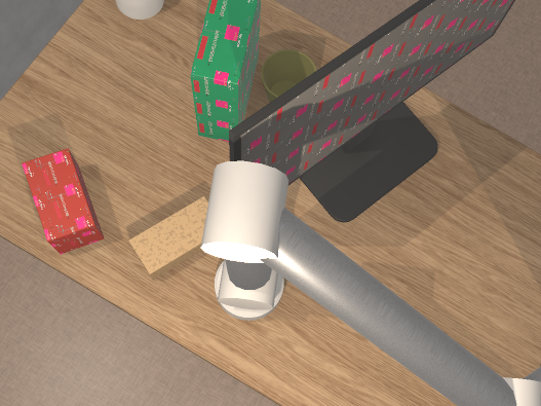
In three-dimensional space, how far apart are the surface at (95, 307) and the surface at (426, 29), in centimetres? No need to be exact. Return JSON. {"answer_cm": 118}
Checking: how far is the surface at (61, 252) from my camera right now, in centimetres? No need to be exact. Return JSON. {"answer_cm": 111}
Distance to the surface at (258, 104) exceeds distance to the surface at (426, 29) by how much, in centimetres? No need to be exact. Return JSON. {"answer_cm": 34}
